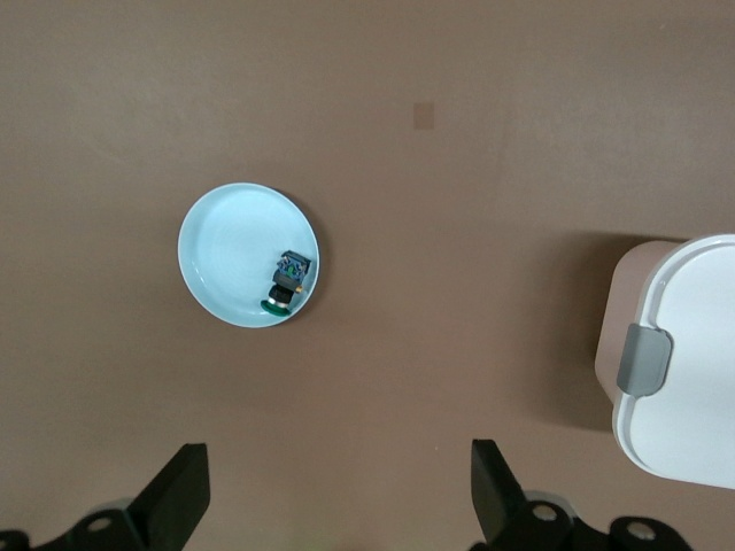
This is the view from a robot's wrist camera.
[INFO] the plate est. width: 7.2 in
